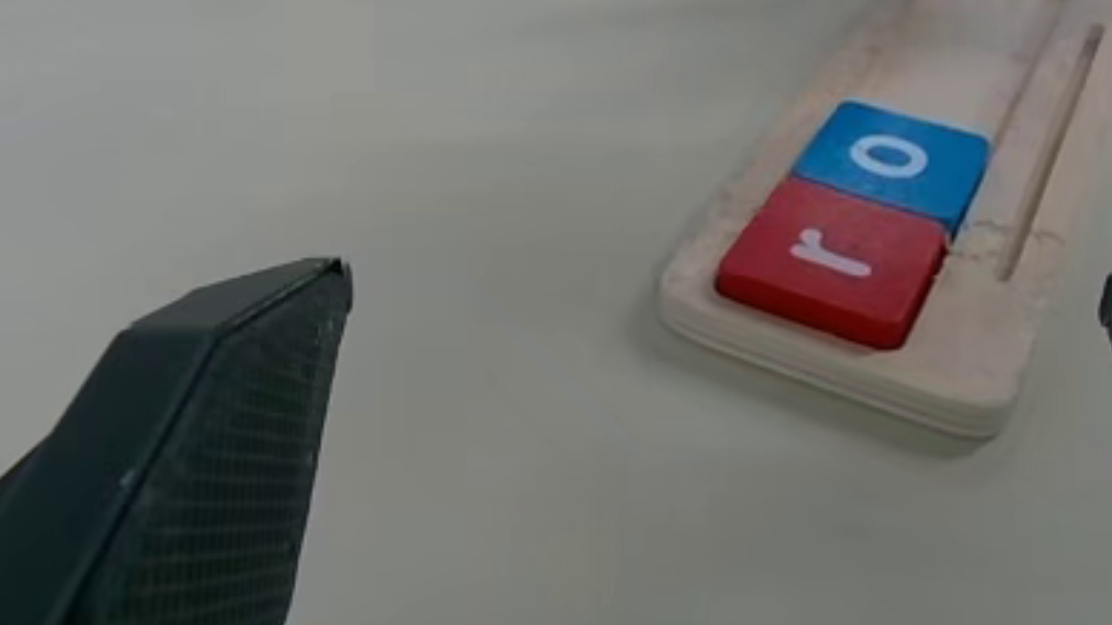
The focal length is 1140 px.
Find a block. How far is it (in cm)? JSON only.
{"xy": [826, 259], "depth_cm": 19.6}
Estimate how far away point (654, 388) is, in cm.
18.9
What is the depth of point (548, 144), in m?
0.24
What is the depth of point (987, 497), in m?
0.17
